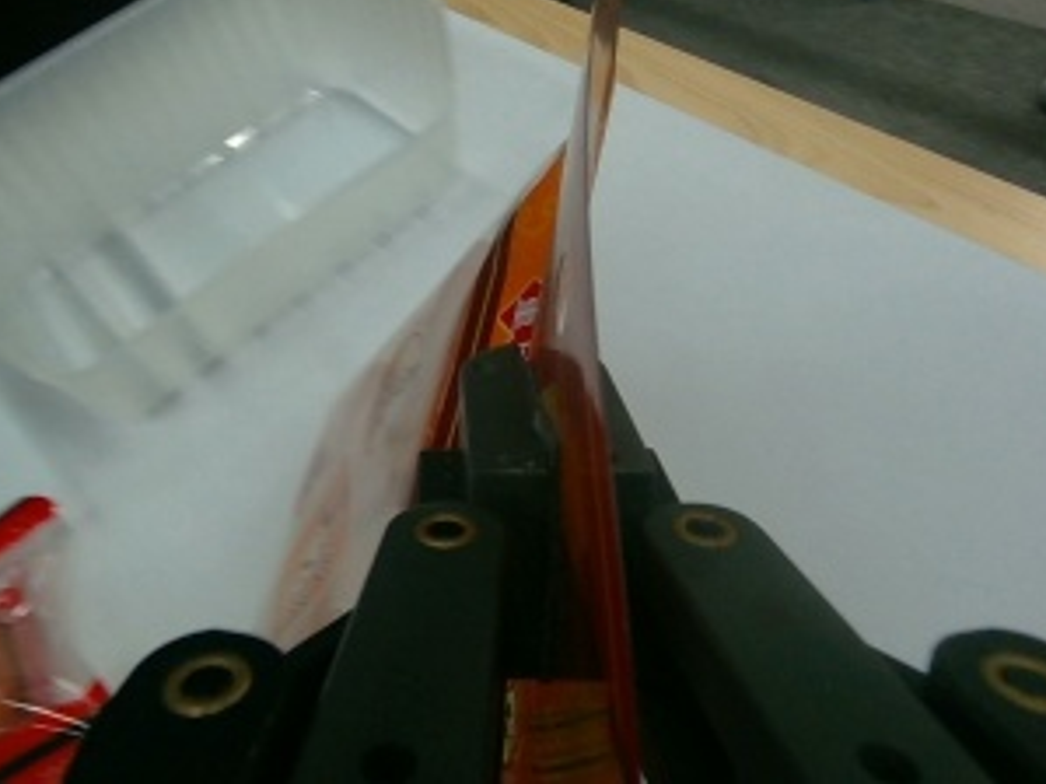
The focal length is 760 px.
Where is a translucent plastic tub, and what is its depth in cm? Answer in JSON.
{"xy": [148, 190], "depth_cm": 41.9}
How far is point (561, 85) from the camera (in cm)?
42.0
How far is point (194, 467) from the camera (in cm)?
32.9
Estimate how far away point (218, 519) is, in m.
0.313
